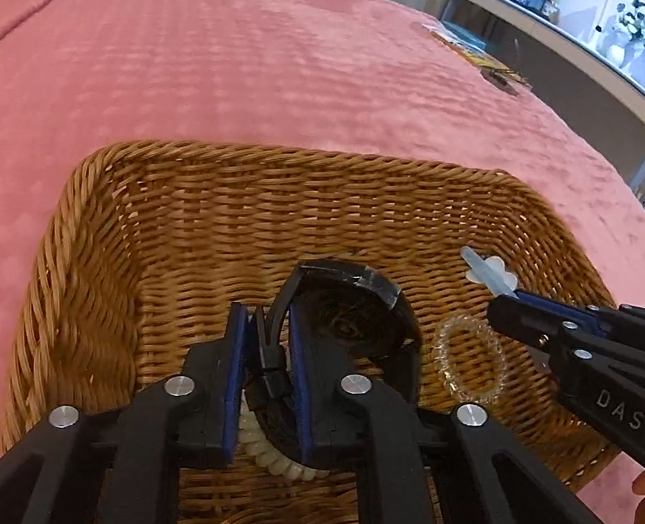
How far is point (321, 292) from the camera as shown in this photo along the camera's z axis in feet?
0.427

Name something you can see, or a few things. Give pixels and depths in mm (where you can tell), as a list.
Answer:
- wicker basket [99, 256]: 135 mm
- pale blue hair clip [490, 272]: 184 mm
- pink blanket [147, 73]: 322 mm
- black watch [355, 311]: 132 mm
- clear coil bracelet [468, 359]
- cream coil bracelet [276, 457]

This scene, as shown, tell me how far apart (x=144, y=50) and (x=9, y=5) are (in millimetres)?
436

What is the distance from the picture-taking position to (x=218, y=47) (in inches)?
15.91

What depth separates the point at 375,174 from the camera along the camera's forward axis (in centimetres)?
20.0

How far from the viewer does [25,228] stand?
173 mm

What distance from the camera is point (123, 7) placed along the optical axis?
1.537 ft

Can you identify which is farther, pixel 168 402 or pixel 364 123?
pixel 364 123

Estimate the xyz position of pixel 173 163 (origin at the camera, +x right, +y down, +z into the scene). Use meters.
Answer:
(-0.070, -0.046, 0.163)

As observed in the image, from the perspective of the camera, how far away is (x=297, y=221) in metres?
0.199

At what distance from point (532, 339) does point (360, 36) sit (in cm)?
62.4

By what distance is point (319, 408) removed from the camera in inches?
3.01

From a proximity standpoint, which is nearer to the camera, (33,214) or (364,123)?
(33,214)

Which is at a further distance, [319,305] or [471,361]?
[471,361]

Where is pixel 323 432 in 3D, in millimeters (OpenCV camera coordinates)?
(1, 34, 70)

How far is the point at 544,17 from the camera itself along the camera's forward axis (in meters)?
1.434

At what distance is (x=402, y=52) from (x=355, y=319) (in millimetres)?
617

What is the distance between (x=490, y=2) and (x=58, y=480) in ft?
6.490
